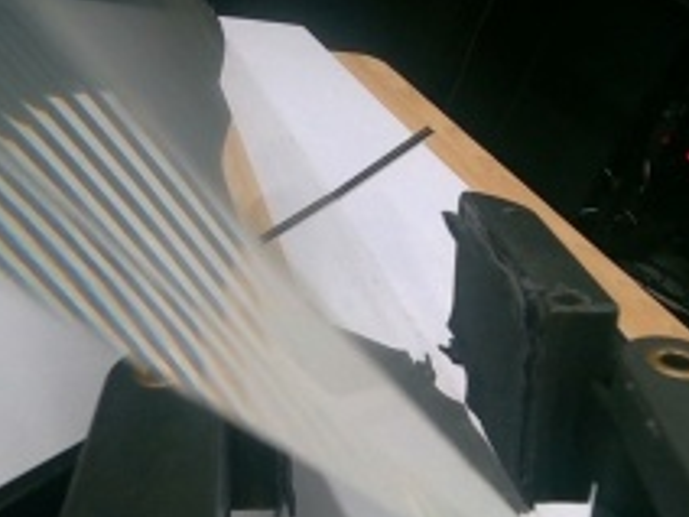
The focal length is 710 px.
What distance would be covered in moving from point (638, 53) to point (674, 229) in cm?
71.1

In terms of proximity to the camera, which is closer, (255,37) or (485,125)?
(255,37)

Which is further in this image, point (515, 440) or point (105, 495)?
point (515, 440)

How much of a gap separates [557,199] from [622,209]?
0.993ft

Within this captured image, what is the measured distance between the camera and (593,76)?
5.076ft

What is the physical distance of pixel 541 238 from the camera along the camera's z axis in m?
0.09

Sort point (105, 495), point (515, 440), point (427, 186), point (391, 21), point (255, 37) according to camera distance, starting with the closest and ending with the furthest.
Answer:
point (105, 495) < point (515, 440) < point (427, 186) < point (255, 37) < point (391, 21)

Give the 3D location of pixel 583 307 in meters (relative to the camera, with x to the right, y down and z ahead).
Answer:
(0.025, 0.005, 0.077)

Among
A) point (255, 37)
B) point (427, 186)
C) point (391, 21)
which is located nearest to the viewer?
point (427, 186)

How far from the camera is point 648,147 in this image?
184.7cm

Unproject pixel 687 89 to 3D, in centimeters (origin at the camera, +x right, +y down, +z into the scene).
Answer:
(88.7, -44.1, 183.8)

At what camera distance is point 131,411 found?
66mm

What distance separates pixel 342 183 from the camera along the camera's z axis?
45.6cm

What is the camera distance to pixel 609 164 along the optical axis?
1725mm

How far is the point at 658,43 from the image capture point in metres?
1.48

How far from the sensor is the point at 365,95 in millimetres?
587

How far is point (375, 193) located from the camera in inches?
18.08

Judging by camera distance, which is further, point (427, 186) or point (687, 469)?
point (427, 186)

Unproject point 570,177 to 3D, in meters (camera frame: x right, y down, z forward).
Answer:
(0.531, -0.194, 1.680)

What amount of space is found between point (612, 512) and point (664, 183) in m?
2.10

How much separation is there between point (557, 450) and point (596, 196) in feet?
6.01

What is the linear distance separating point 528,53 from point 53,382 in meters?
1.48
